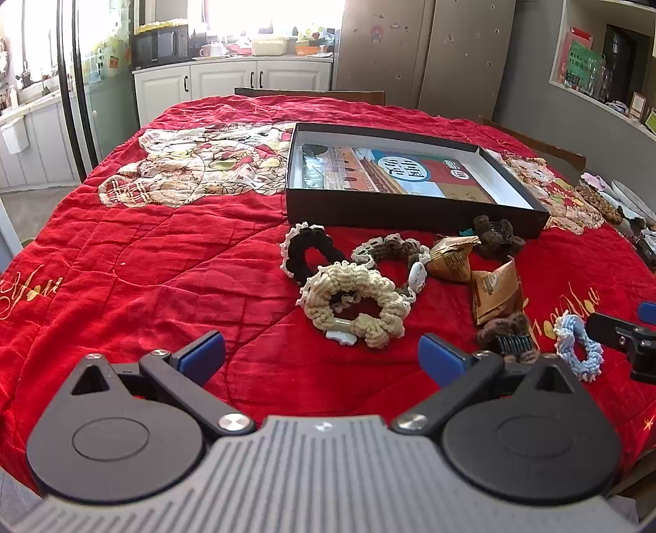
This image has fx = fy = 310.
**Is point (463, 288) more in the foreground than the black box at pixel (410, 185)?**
yes

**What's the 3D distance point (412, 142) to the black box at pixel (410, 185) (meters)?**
Close to 0.124 m.

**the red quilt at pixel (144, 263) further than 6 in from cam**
yes

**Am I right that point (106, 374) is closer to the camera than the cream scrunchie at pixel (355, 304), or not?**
yes

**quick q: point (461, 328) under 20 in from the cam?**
yes

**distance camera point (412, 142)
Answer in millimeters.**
453 mm.

